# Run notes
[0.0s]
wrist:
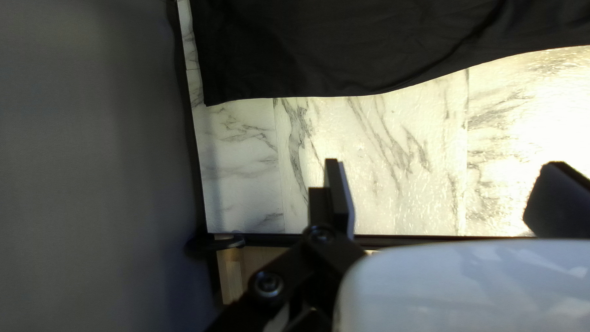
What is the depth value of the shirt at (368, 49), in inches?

The distance between the lens and the shirt at (368, 49) is 20.4 in.

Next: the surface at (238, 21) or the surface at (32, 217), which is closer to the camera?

Of the surface at (32, 217) and the surface at (238, 21), the one nearer the lens is the surface at (32, 217).

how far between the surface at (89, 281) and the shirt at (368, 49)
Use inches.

Measured in 3D, the distance from the surface at (89, 281) to the shirt at (368, 49) is 20.3 in.

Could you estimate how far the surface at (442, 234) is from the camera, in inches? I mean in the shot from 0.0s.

The z-distance from the camera to the surface at (442, 234) is 21.7 in.

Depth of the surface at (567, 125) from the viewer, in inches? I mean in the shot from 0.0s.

The estimated depth of the surface at (567, 125) from the camera is 18.8 in.

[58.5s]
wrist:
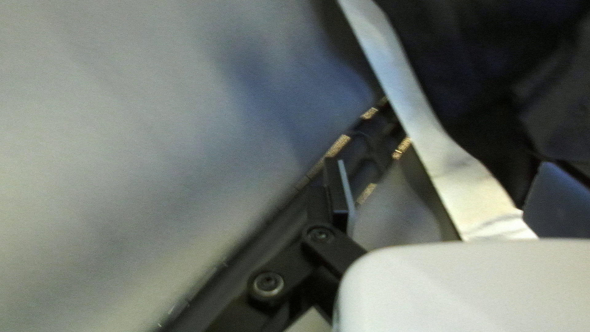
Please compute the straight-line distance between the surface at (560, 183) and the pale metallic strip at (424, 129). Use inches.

Taking depth into account, the surface at (560, 183) and the pale metallic strip at (424, 129) are 4.8 in apart.

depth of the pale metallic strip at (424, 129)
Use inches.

Looking through the camera, the pale metallic strip at (424, 129) is about 9.6 in away.

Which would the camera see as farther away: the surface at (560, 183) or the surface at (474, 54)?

Of the two, the surface at (560, 183) and the surface at (474, 54), the farther is the surface at (474, 54).

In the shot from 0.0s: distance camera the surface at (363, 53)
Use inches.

The surface at (363, 53) is at a depth of 20.5 in.

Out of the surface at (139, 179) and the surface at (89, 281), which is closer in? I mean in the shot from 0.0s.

Of the surface at (139, 179) and the surface at (89, 281), the one in front from the camera's view is the surface at (89, 281).

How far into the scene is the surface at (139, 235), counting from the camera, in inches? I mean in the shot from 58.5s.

From where the picture was taken, the surface at (139, 235) is about 5.9 in away.

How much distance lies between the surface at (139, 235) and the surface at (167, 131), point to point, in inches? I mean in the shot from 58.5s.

Measured in 3D, the distance from the surface at (139, 235) to the surface at (167, 131) is 2.1 in.

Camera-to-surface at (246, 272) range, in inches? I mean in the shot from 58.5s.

The scene depth at the surface at (246, 272) is 6.8 in.

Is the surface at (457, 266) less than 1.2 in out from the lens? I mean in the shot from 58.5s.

No

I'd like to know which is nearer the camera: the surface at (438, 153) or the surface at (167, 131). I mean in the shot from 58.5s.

Weighing the surface at (438, 153) against the surface at (167, 131) for camera distance, the nearer is the surface at (167, 131).

